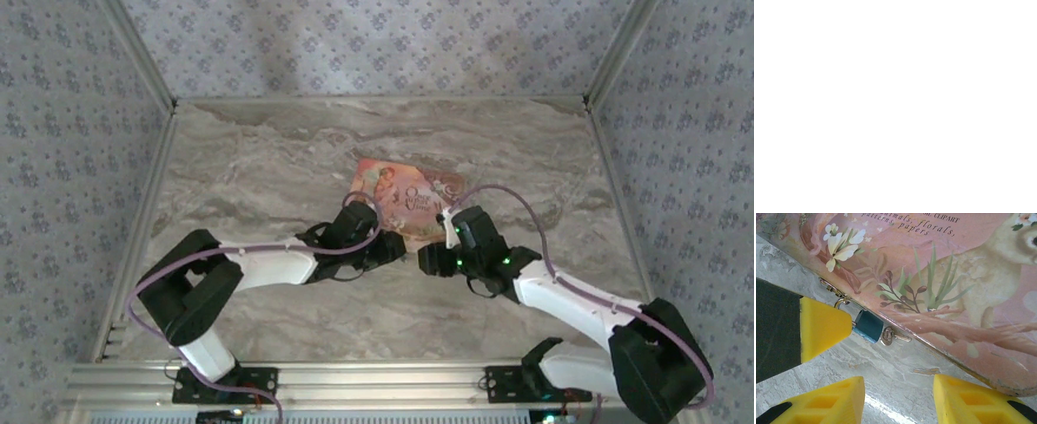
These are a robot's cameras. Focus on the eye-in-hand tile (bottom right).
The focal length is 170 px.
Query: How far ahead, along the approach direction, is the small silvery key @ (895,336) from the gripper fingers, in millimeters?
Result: approximately 79mm
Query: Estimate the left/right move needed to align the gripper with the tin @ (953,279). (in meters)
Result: right by 0.024m
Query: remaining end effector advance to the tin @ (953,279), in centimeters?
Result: approximately 0.9cm
